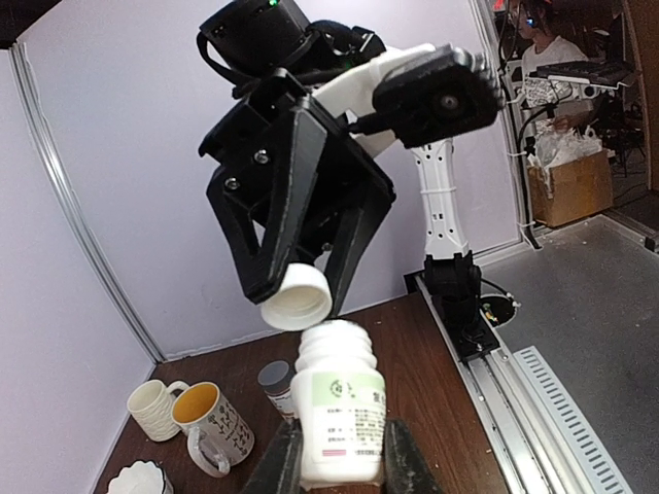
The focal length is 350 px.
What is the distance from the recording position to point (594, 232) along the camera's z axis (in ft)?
2.189

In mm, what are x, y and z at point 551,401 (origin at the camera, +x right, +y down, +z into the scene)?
(285, 194, 379)

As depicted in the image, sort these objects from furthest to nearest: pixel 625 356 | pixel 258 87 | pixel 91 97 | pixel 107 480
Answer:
1. pixel 91 97
2. pixel 107 480
3. pixel 625 356
4. pixel 258 87

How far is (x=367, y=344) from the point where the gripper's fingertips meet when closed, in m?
0.030

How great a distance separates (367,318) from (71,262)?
2.337ft

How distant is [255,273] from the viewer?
12.0cm

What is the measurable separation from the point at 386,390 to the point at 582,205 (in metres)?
0.659

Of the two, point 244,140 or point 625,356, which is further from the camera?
point 625,356

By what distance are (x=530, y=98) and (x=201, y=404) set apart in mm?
851

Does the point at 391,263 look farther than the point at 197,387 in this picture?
Yes

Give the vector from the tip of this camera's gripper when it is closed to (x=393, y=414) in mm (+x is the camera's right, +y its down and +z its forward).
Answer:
(80, 178, 379)

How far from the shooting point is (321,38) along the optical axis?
0.726ft

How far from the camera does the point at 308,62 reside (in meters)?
0.215

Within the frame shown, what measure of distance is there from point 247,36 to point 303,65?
0.046 metres

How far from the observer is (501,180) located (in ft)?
2.311

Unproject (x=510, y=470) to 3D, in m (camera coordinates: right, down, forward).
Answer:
(0.203, 0.253, 0.324)

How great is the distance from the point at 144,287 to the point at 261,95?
80.9 cm

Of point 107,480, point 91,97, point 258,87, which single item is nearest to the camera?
point 258,87

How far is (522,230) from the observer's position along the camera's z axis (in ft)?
2.421

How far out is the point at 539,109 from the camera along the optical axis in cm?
61.5

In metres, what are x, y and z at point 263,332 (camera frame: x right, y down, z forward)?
(-0.191, 0.189, 0.844)

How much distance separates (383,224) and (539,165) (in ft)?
1.319

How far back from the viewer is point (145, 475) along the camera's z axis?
441 mm

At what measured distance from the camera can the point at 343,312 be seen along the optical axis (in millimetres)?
818

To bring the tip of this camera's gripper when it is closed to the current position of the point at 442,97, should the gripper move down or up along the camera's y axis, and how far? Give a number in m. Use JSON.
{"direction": "up", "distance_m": 0.119}

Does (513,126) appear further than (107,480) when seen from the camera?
Yes

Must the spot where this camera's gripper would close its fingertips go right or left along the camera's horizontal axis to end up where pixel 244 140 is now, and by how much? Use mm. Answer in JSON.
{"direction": "left", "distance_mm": 49}
